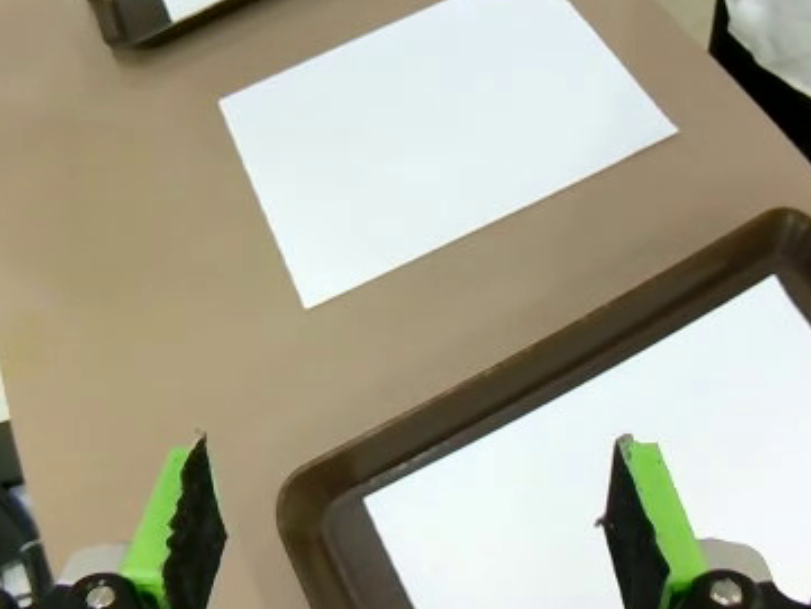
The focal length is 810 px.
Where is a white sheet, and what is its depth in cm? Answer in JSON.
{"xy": [441, 122], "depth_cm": 60.3}
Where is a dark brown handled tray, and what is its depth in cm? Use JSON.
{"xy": [338, 553], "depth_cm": 45.1}
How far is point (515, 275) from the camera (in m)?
0.53
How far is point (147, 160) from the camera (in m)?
0.63
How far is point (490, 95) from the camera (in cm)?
61.0
